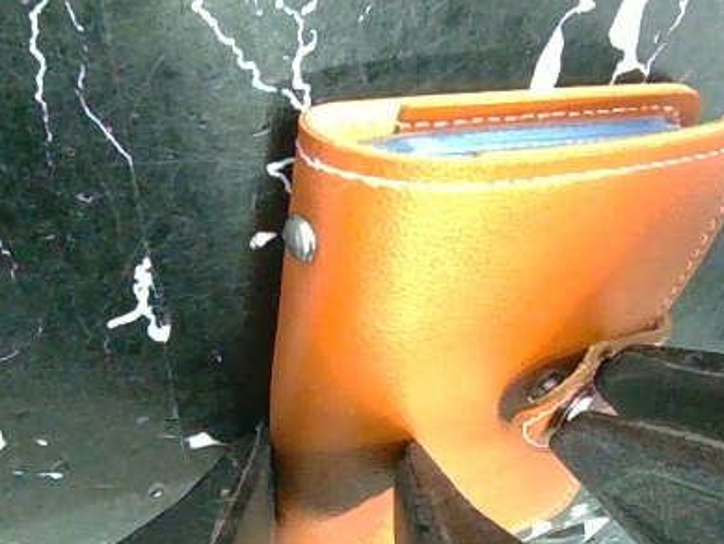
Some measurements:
<question>How much further from the camera does the point at column 456, row 453 appear to be than the point at column 579, row 265?
Options: 0.010 m | 0.005 m | 0.002 m | 0.021 m</question>
<answer>0.021 m</answer>
<question>I'd like to know which is nearer the camera: the point at column 367, row 472 or the point at column 140, row 92.
Options: the point at column 140, row 92 | the point at column 367, row 472</question>
<answer>the point at column 140, row 92</answer>
<question>Check if the point at column 216, row 88 is closer to camera than the point at column 544, row 69.
Options: No | Yes</question>
<answer>Yes</answer>
<question>Guess how far the point at column 691, row 377 is from the lens.
Options: 0.055 m | 0.087 m | 0.138 m | 0.219 m</question>
<answer>0.138 m</answer>
